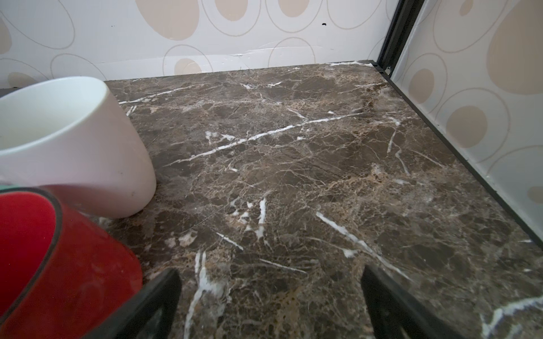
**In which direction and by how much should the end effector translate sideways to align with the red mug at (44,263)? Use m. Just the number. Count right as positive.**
-0.100

